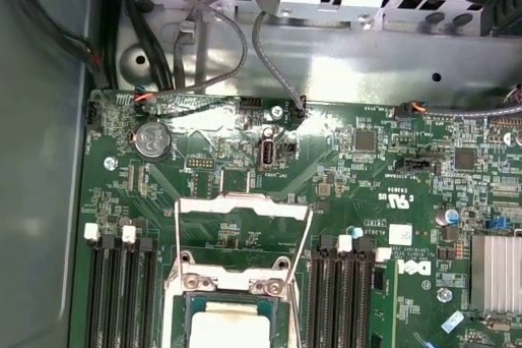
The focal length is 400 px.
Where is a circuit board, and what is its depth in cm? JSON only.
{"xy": [381, 178], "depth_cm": 23.1}
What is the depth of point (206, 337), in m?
0.218
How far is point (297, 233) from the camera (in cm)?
23.0
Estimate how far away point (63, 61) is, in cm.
20.4
